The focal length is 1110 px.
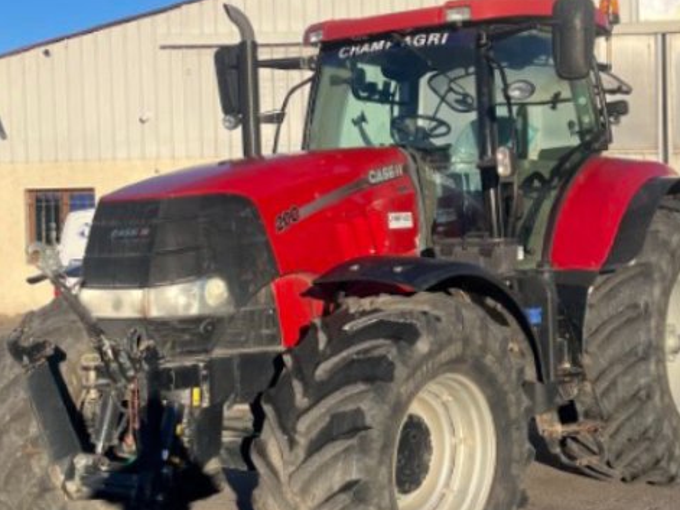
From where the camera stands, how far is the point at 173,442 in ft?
14.7

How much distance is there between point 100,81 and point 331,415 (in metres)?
13.4

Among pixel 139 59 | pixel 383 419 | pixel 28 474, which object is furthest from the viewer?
pixel 139 59

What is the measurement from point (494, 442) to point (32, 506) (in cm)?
205

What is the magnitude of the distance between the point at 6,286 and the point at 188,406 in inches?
518

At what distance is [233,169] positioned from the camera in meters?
5.06

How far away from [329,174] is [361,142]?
925mm

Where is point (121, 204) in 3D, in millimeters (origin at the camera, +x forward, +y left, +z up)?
(4900, 949, 222)

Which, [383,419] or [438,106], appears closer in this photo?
[383,419]

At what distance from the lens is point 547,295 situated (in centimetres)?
555

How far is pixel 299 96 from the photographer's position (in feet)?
45.4

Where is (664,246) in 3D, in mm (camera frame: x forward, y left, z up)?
(6070, -1792, 47)

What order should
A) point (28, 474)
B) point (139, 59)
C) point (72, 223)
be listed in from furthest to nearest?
point (139, 59), point (72, 223), point (28, 474)

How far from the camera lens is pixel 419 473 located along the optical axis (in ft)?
15.1

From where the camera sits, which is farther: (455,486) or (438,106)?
(438,106)

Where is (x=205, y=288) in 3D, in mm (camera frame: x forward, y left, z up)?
(4557, 544, -134)

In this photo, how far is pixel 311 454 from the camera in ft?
13.2

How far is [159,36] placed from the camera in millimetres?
16367

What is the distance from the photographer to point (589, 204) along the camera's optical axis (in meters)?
5.82

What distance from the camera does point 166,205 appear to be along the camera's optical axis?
4.69 metres

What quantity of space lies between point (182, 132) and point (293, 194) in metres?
11.9

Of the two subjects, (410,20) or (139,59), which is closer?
(410,20)

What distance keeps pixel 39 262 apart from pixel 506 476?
2.13 meters
